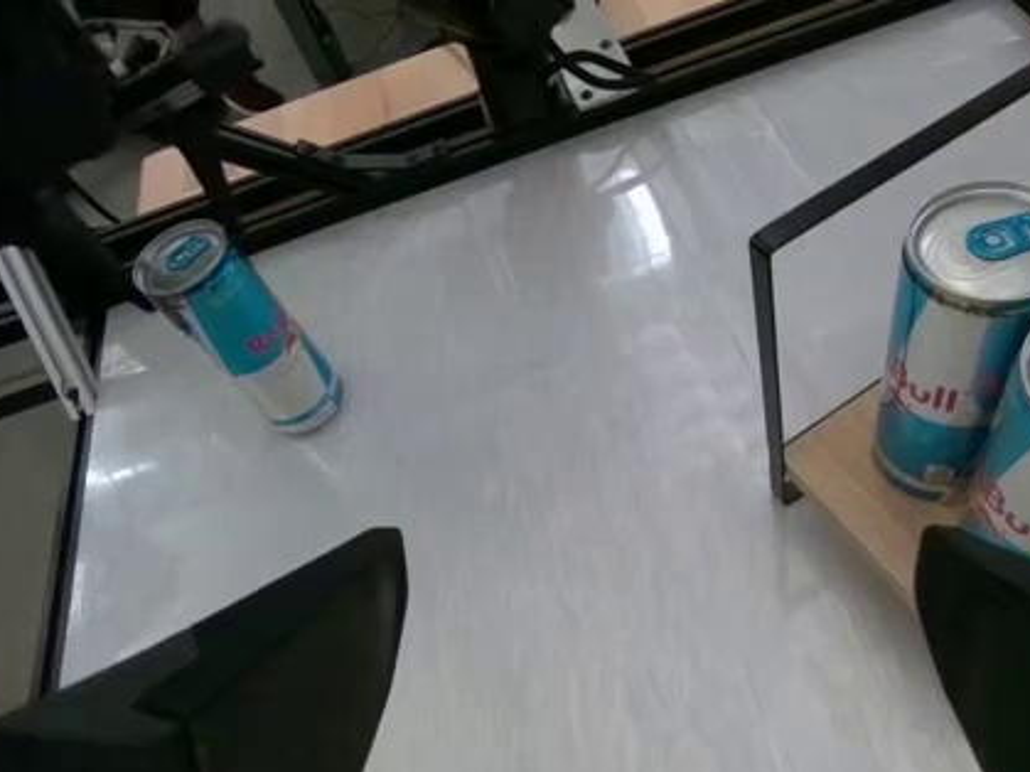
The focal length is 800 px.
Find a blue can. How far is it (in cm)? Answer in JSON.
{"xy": [195, 274], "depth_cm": 40.2}
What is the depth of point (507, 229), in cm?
56.5
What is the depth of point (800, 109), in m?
0.563
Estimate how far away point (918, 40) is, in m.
0.573
